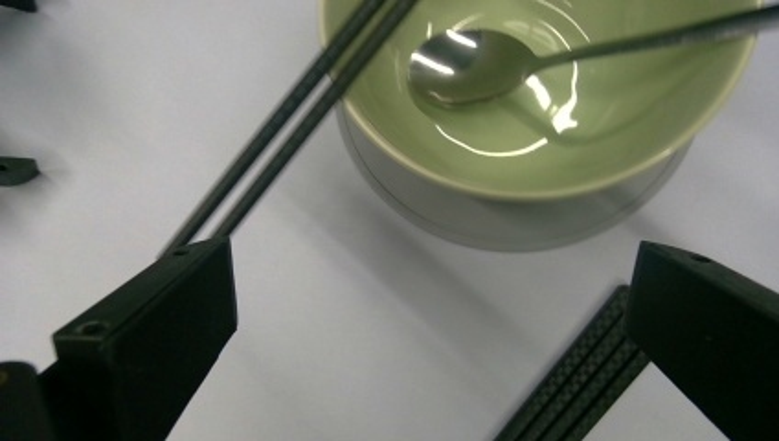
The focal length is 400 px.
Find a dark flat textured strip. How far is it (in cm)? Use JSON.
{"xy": [575, 381], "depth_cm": 15.8}
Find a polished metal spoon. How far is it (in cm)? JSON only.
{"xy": [469, 65], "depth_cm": 15.5}
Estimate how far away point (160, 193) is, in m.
0.195
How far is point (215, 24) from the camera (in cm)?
20.3
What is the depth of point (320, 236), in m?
0.183
